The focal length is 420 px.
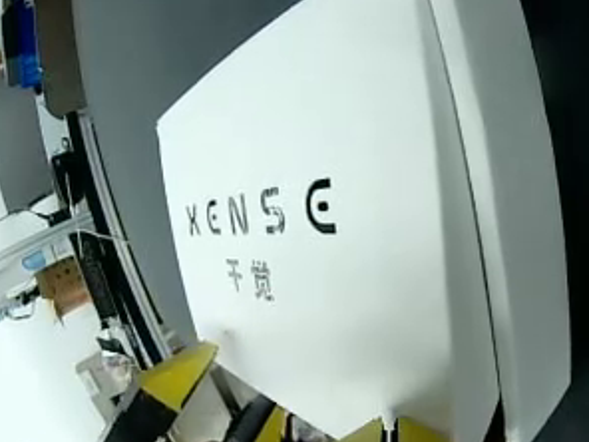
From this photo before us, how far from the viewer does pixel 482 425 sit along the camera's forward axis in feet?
0.28

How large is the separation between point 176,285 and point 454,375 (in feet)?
1.39

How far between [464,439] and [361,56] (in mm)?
92

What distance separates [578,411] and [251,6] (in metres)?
0.23

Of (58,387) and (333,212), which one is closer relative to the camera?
(333,212)

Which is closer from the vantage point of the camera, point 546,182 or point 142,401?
point 546,182

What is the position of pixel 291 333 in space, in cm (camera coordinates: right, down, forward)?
(-0.2, 3.6, 13.1)

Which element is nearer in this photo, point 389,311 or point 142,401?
point 389,311

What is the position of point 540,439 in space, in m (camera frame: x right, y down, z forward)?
(0.092, 0.084, 0.125)

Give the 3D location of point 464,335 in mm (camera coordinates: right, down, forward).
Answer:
(35, 24, 80)

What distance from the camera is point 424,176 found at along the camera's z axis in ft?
0.25

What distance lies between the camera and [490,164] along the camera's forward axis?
0.245ft

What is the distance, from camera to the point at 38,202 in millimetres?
2512

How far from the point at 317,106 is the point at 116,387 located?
3.37 meters

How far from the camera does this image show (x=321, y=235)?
0.11 metres

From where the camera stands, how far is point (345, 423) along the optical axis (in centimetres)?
12.0

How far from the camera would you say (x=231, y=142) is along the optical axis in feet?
0.45

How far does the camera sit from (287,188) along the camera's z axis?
0.377 ft

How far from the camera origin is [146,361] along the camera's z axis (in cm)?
132.9

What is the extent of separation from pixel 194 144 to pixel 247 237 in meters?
0.05

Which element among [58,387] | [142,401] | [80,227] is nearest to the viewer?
[142,401]

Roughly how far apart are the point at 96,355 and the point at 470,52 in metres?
3.44

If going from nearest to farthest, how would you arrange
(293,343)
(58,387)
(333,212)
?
(333,212), (293,343), (58,387)
